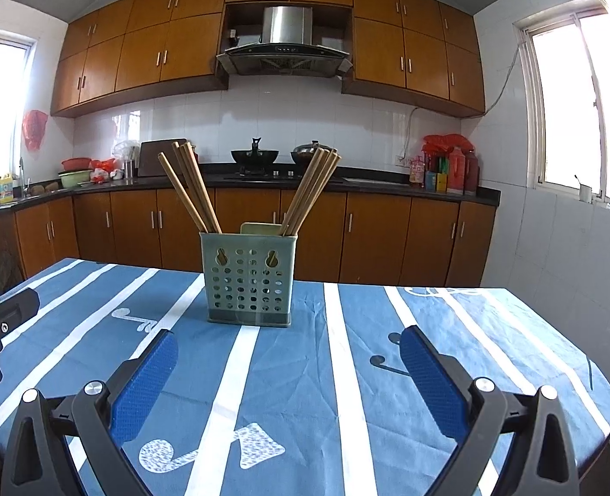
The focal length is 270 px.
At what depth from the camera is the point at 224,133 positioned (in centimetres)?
189.1

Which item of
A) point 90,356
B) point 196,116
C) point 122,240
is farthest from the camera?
point 196,116

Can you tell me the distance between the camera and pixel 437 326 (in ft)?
1.365

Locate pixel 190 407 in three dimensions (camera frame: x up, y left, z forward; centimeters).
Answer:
(-16.8, 11.8, 22.6)

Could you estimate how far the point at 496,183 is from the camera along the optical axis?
5.225 ft

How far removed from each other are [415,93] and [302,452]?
6.740 ft

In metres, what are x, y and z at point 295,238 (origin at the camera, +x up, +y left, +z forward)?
(0.013, 0.013, 0.354)

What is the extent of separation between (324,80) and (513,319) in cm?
204.7

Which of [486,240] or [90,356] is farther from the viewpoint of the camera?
[486,240]

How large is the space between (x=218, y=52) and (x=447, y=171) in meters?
1.860

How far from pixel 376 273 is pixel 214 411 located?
1562 millimetres

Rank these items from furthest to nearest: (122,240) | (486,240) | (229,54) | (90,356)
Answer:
(486,240) → (122,240) → (229,54) → (90,356)

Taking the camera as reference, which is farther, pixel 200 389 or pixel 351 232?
pixel 351 232

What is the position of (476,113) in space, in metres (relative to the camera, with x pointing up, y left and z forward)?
(1.086, -1.401, 1.632)

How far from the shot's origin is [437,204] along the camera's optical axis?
1570 millimetres

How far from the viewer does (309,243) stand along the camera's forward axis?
159.6cm

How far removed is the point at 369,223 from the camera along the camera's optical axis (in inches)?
62.33

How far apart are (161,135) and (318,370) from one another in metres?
2.232

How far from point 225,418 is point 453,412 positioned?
0.776ft

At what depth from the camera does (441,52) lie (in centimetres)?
143.4

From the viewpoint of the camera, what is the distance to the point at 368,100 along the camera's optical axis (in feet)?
6.188

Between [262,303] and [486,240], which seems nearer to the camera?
[262,303]

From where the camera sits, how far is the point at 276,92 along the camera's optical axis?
6.005 feet
